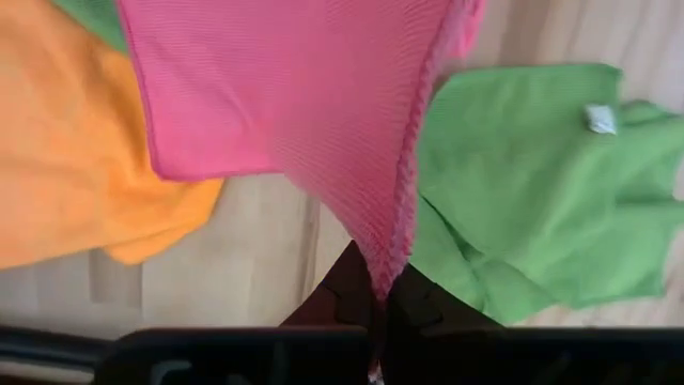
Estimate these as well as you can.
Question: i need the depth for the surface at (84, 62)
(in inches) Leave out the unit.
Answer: 9.1

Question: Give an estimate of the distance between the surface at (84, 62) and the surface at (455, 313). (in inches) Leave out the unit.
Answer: 11.0

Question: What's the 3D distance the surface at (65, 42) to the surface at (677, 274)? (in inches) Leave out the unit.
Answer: 19.7

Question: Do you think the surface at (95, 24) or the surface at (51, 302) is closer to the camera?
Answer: surface at (95, 24)

